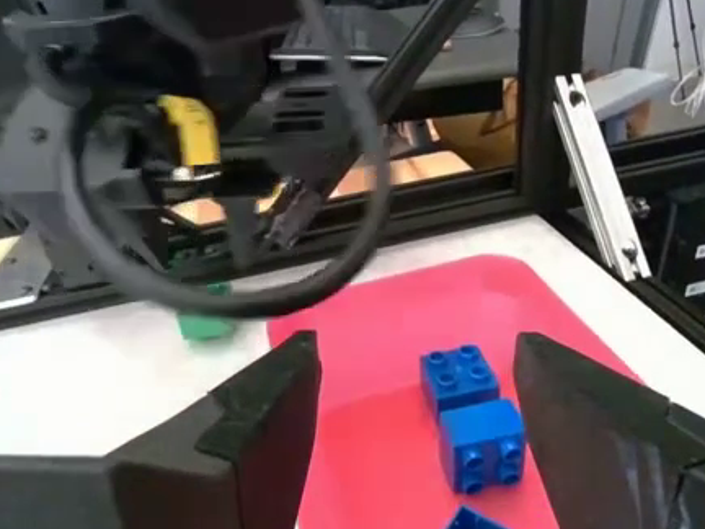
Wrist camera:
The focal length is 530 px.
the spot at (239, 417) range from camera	69 mm
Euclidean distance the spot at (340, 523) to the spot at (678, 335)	211 mm
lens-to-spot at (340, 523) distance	222 mm
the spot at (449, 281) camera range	265 mm
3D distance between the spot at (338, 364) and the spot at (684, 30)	3220 mm
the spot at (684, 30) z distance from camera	2695 mm
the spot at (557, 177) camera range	410 mm
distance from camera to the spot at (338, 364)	281 mm
